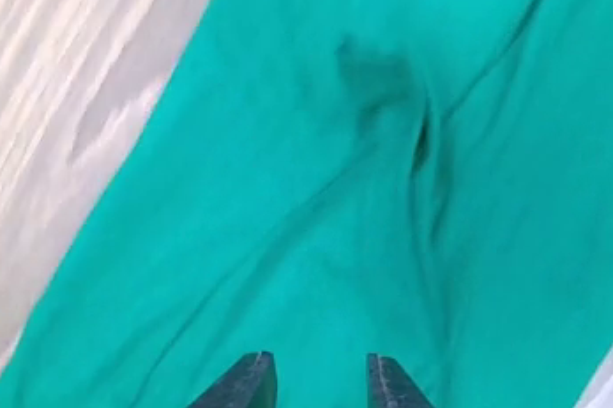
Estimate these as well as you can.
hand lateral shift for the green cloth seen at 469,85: right by 5.4 centimetres
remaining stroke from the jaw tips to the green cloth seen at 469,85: 14.7 centimetres
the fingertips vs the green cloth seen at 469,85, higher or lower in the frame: lower
